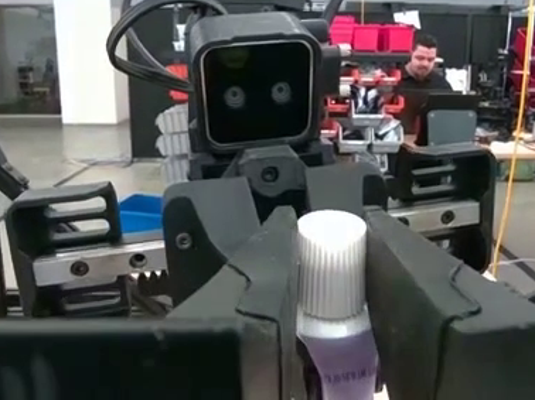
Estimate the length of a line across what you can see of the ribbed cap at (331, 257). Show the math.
Real size: about 2.2 cm
Opposite edges: (331, 211), (331, 318)
Size in pixels = 318 - 211 = 107 px
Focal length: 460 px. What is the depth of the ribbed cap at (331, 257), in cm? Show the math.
Depth = focal length * real size / size in pixels = 460 * 2.2 / 107 = 9.5 cm
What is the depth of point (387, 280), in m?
0.08
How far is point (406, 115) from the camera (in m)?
2.24
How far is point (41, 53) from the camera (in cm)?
519.2
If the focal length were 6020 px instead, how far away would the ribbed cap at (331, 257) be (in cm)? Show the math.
Depth = focal length * real size / size in pixels = 6020 * 2.2 / 107 = 123.8 cm
